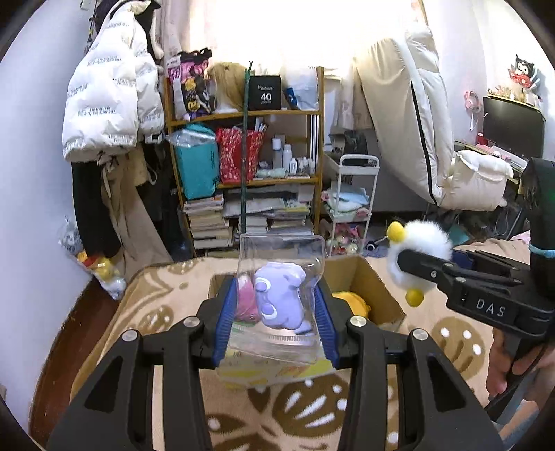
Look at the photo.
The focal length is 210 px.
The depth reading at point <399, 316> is twenty-two centimetres.
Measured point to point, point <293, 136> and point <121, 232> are one hundred one centimetres apart.
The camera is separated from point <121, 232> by eighty-one centimetres.
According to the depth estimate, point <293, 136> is one hundred ten centimetres from the camera.
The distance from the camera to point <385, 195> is one hundred thirty-six centimetres.
